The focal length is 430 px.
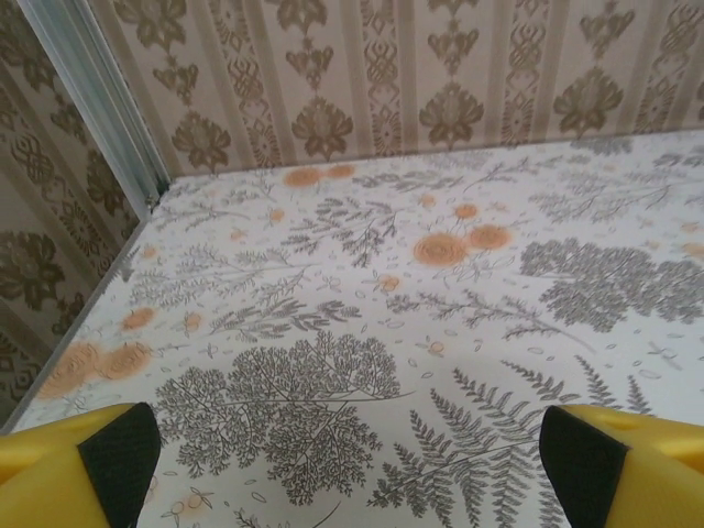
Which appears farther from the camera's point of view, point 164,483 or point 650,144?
point 650,144

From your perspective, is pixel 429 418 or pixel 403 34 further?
pixel 403 34

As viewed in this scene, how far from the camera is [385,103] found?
1.486 ft

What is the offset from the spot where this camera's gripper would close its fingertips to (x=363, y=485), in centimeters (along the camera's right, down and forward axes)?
(0.2, 7.6, 12.0)

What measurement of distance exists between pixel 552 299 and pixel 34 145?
17.29 inches

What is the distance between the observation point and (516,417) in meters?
0.23

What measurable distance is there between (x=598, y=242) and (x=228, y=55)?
381mm

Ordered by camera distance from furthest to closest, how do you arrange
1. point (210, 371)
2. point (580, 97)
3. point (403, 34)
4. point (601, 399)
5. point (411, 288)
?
point (580, 97), point (403, 34), point (411, 288), point (210, 371), point (601, 399)

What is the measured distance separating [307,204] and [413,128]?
15.5 centimetres

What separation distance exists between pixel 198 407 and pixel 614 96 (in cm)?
48.0

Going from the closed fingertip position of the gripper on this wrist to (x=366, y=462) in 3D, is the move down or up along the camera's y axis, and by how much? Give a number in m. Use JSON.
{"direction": "down", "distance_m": 0.069}

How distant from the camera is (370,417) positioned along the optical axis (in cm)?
24.0

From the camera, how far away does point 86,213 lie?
1.404ft

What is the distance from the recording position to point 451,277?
31.3 centimetres

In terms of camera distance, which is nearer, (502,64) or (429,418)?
(429,418)

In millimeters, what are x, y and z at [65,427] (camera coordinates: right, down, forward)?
(-53, 30, 77)

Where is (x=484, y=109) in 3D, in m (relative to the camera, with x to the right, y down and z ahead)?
(0.136, -0.165, 0.452)

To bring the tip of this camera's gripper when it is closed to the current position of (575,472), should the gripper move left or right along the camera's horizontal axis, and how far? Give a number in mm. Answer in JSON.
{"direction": "right", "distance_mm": 44}

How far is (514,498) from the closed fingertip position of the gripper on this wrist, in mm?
150

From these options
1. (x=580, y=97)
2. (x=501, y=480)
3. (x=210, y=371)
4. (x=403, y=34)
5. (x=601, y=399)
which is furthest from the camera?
(x=580, y=97)

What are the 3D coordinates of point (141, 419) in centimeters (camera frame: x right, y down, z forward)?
(-4.4, 3.2, 8.7)

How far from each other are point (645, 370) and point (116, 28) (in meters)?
0.52

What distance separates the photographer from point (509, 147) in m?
0.44

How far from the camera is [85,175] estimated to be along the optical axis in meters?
0.43

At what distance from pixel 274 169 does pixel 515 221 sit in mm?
257

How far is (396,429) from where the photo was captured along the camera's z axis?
23.3 centimetres

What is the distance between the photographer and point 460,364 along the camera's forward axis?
0.849 ft
